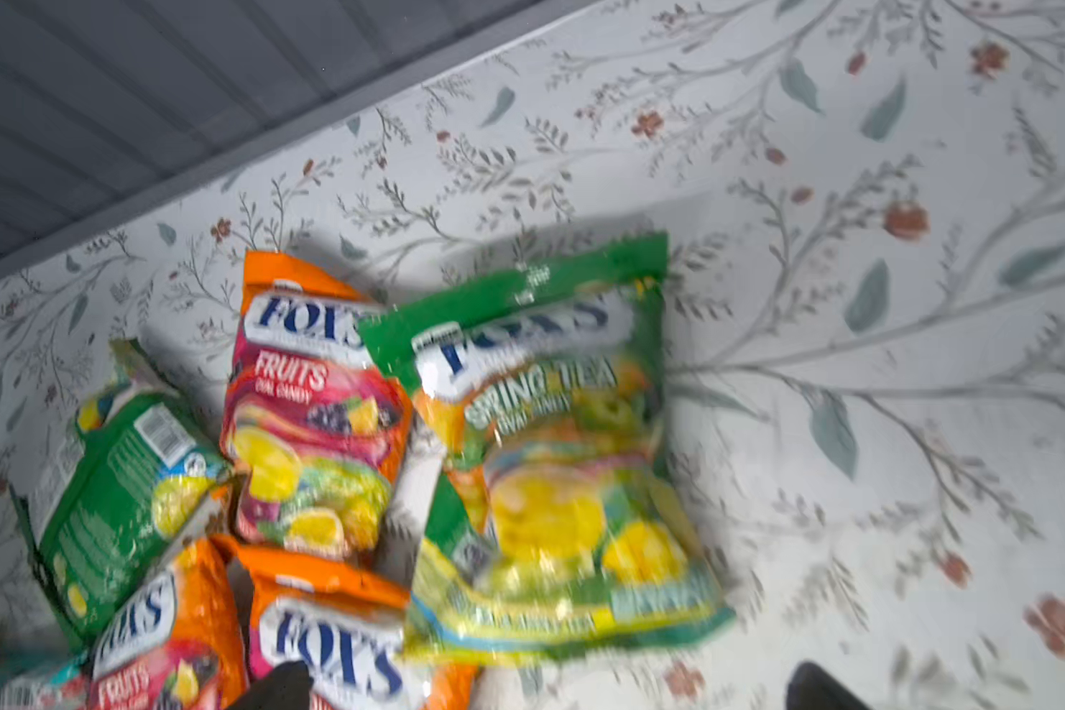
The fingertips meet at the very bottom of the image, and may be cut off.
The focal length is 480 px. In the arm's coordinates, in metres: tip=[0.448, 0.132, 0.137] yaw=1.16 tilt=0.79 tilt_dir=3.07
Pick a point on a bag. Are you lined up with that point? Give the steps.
Bag: at (135, 467)
Spot straight below the gripper: (621, 624)
Gap right in the picture: about -0.275 m
Gap up in the picture: about 0.070 m
Picture right, in the arm's axes = (cos(yaw), sin(yaw)) = (cos(1.16), sin(1.16)) = (0.399, 0.917)
Picture up, in the arm's axes = (-sin(yaw), cos(yaw)) = (-0.917, 0.399)
Move = gap right * picture right + gap up * picture up = -0.275 * (0.399, 0.917) + 0.070 * (-0.917, 0.399) = (-0.174, -0.224) m
Target = tip + move = (0.448, 0.132) + (-0.174, -0.224) = (0.274, -0.092) m
Length of the move = sqrt((-0.174)^2 + (-0.224)^2) = 0.284 m
Lined up (within 0.02 m)? 0.284 >= 0.02, so no
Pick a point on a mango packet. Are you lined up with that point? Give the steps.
Mango packet: at (561, 565)
Spot straight below the gripper: (621, 624)
Gap right in the picture: about -0.019 m
Gap up in the picture: about 0.020 m
Picture right, in the arm's axes = (cos(yaw), sin(yaw)) = (cos(1.16), sin(1.16)) = (0.399, 0.917)
Picture up, in the arm's axes = (-sin(yaw), cos(yaw)) = (-0.917, 0.399)
Move = gap right * picture right + gap up * picture up = -0.019 * (0.399, 0.917) + 0.020 * (-0.917, 0.399) = (-0.026, -0.009) m
Target = tip + move = (0.448, 0.132) + (-0.026, -0.009) = (0.422, 0.123) m
Length of the move = sqrt((-0.026)^2 + (-0.009)^2) = 0.028 m
Lined up (within 0.02 m)? 0.028 >= 0.02, so no
